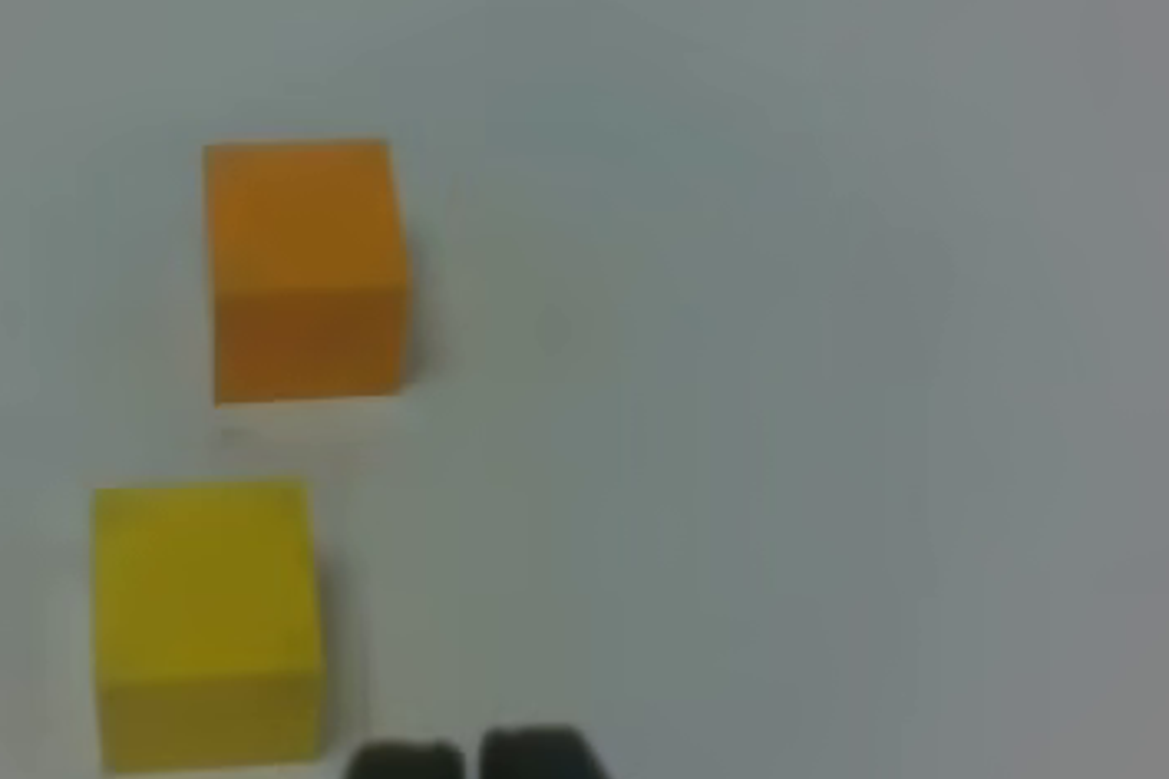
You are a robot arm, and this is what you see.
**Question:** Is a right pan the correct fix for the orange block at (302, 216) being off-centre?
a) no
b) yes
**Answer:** a

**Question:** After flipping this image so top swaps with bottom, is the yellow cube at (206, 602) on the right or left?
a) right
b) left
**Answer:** b

